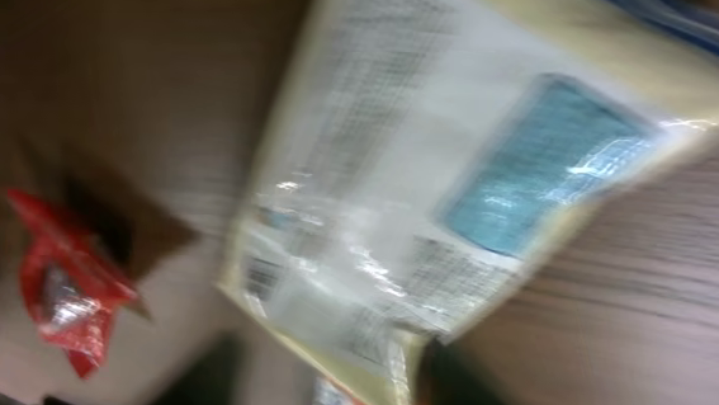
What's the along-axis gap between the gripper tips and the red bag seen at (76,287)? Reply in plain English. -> Around 0.147 m to go.
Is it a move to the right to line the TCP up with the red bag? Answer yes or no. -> No
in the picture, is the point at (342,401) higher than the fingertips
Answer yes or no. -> No.
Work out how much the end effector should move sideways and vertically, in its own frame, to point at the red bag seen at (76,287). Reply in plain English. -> The gripper should go 0.166 m to the left and 0.094 m down.
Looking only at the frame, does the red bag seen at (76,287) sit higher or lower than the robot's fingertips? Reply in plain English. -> The red bag seen at (76,287) is higher in the frame.
